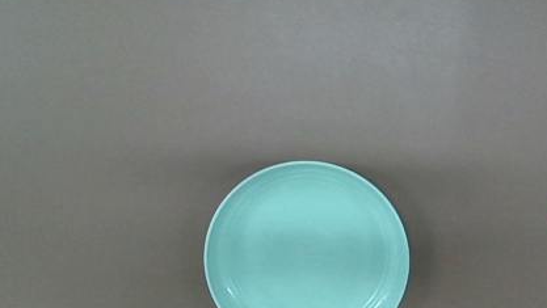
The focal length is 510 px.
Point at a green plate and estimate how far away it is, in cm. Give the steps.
Location: (307, 245)
Edges: (205, 259), (408, 259)
Span in pixels = 408 - 205 = 203 px
Actual span: about 19.7 cm
Distance from the camera = focal length * actual span / span in pixels = 510 * 19.7 / 203 = 49.5 cm
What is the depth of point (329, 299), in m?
0.515
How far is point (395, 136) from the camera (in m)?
0.497
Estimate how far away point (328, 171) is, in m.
0.489
